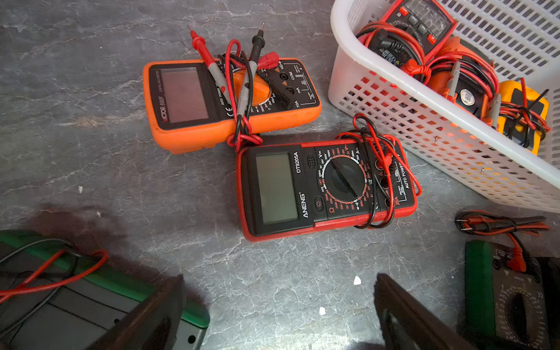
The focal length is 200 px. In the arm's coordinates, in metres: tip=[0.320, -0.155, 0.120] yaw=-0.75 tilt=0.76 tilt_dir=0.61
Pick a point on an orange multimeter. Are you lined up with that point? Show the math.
Orange multimeter: pixel (187, 120)
Spot straight below the gripper: (256, 257)
Gap right in the picture: about -0.067 m
Gap up in the picture: about 0.110 m
Picture right, in the arm's axes = (cos(yaw), sin(yaw)) = (cos(-0.75), sin(-0.75)) = (0.732, -0.682)
Picture up, in the arm's axes = (-sin(yaw), cos(yaw)) = (0.682, 0.732)
Move = gap right * picture right + gap up * picture up = -0.067 * (0.732, -0.682) + 0.110 * (0.682, 0.732) = (0.026, 0.126) m
Target = tip + move = (0.320, -0.155) + (0.026, 0.126) = (0.346, -0.029) m
Distance to move = sqrt(0.026^2 + 0.126^2) = 0.129 m
Lined up (within 0.02 m)? 0.129 >= 0.02, so no
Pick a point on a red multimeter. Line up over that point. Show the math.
Red multimeter: pixel (317, 187)
Spot straight below the gripper: (256, 257)
Gap right in the picture: about 0.055 m
Gap up in the picture: about 0.062 m
Picture right, in the arm's axes = (cos(yaw), sin(yaw)) = (cos(-0.75), sin(-0.75)) = (0.732, -0.682)
Picture up, in the arm's axes = (-sin(yaw), cos(yaw)) = (0.682, 0.732)
Move = gap right * picture right + gap up * picture up = 0.055 * (0.732, -0.682) + 0.062 * (0.682, 0.732) = (0.083, 0.008) m
Target = tip + move = (0.320, -0.155) + (0.083, 0.008) = (0.403, -0.147) m
Distance to move = sqrt(0.083^2 + 0.008^2) = 0.083 m
Lined up to begin with (within 0.02 m)? 0.083 >= 0.02, so no
